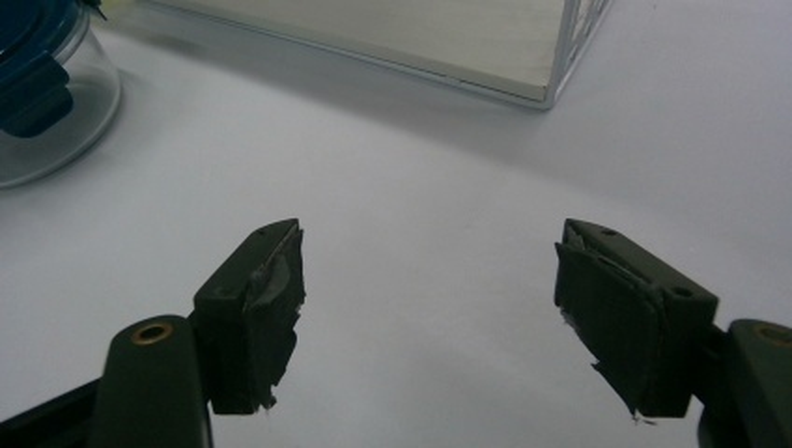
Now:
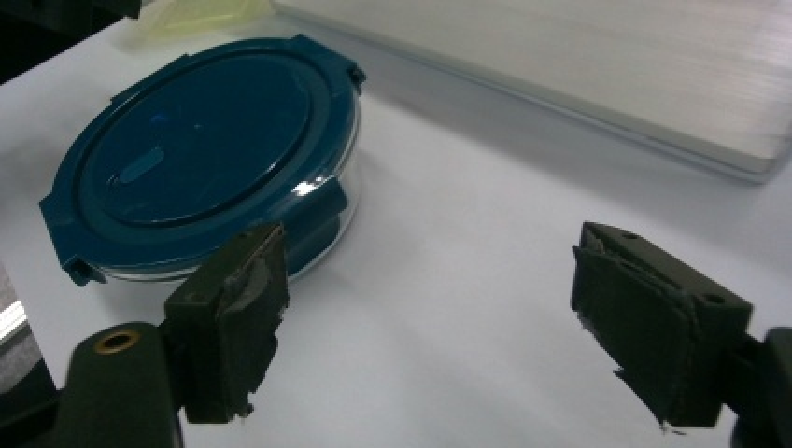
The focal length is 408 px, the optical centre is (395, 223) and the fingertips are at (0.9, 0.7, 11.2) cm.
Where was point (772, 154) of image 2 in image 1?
[547, 82]
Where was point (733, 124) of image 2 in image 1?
[520, 61]
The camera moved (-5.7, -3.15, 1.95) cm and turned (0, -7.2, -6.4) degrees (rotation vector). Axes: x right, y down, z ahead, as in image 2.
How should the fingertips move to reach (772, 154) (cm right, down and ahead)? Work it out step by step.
In image 1: (547, 82)
Lens distortion: small
Corrected for the turn = (547, 82) rotated by (0, 7.2, 6.4) degrees = (625, 95)
Shift in x = 625 - 772 = -147 px
Pixels from centre = 625 - 395 = 230 px
Depth = (focal length · move right - pixels from centre · move ahead) / shift = (408 · (-5.7) - 230 · 1.95) / (-147) = (-2325.6 - 448.5) / (-147) = -2774.1 / (-147) = 18.9 cm
Right of the camera ≈ 17.7 cm
Down from the camera ≈ -3.3 cm
From the fingertips = (right, down, depth) - fingertips = (17.7, -3.3, 18.9) - (0.9, 0.7, 11.2) = (16.8, -4.0, 7.7) cm
Between the fingers? no
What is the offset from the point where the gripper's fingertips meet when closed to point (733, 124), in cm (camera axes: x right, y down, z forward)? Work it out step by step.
In image 1: (520, 61)
Lens distortion: small
Corrected for the turn = (520, 61) rotated by (0, 7.2, 6.4) degrees = (597, 71)
Shift in x = 597 - 733 = -136 px
Pixels from centre = 597 - 395 = 202 px
Depth = (focal length · move right - pixels from centre · move ahead) / shift = (408 · (-5.7) - 202 · 1.95) / (-136) = (-2325.6 - 393.9) / (-136) = -2719.5 / (-136) = 20.0 cm
Right of the camera ≈ 16.8 cm
Down from the camera ≈ -4.9 cm
From the fingertips = (right, down, depth) - fingertips = (16.8, -4.9, 20.0) - (0.9, 0.7, 11.2) = (15.9, -5.6, 8.8) cm
Between the fingers? no
